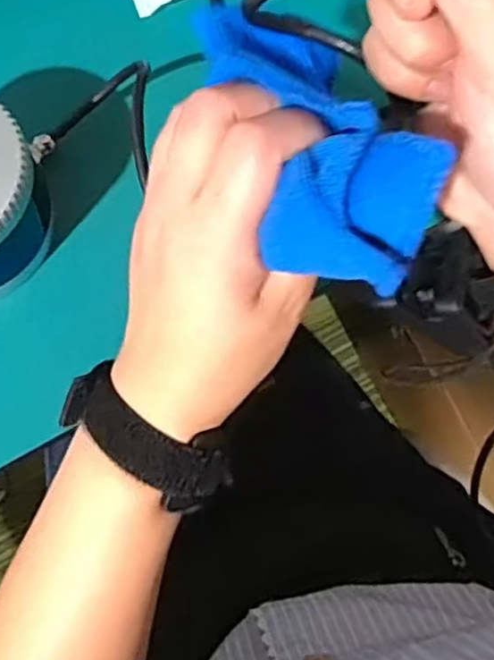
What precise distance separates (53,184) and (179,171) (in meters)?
0.182

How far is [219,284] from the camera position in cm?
24.1

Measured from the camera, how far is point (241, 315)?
24.8 centimetres

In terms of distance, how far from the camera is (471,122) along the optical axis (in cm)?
20.5

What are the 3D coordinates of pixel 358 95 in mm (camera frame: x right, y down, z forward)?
(43, -93, 260)

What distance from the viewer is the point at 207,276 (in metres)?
0.240

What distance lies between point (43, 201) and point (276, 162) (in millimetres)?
221

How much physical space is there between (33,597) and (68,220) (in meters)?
0.205

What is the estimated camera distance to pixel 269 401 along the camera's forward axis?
2.146ft

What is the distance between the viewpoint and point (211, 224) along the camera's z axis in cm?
22.9

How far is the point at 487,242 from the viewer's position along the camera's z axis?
257 mm

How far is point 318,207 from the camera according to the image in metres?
0.207

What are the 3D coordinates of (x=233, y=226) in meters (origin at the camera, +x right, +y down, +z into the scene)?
(-0.005, -0.036, 0.229)

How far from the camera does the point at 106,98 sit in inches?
15.65

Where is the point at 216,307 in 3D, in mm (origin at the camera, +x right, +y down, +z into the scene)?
(-11, -10, 246)
